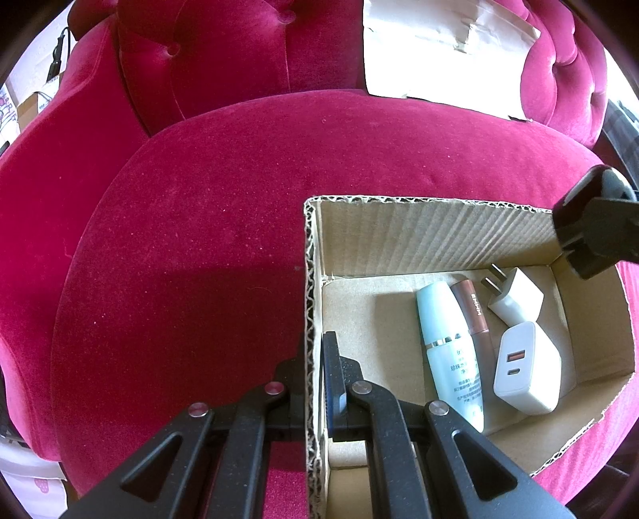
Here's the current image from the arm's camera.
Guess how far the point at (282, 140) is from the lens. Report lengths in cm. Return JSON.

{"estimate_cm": 21.7}

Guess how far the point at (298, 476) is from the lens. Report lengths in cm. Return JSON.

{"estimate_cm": 9.7}

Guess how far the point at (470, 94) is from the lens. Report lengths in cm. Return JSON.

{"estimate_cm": 23.8}

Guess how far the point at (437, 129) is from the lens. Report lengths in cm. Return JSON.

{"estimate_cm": 21.3}

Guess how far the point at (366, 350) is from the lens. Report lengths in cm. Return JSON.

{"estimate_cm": 12.5}

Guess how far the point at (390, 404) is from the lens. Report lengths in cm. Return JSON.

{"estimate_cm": 6.7}

